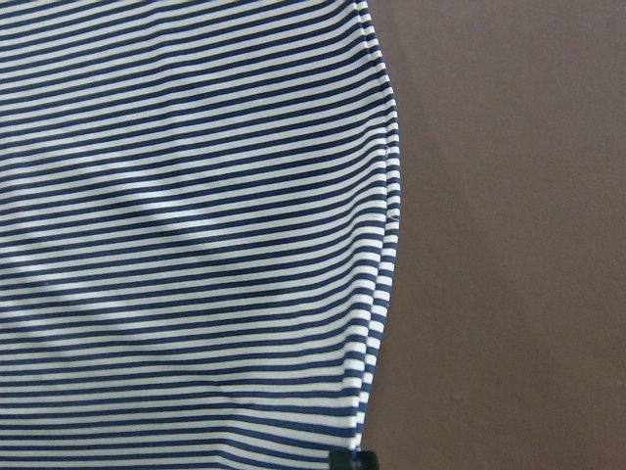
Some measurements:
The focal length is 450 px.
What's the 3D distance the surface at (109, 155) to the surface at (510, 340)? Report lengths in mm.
The distance is about 226 millimetres.
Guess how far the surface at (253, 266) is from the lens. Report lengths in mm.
It's 228 millimetres away.
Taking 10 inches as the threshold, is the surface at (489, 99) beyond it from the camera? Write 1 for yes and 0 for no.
0
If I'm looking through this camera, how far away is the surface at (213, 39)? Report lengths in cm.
Approximately 23.9 centimetres.
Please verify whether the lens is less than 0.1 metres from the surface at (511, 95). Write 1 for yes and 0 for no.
0
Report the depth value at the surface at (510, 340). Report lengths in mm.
About 214 millimetres.
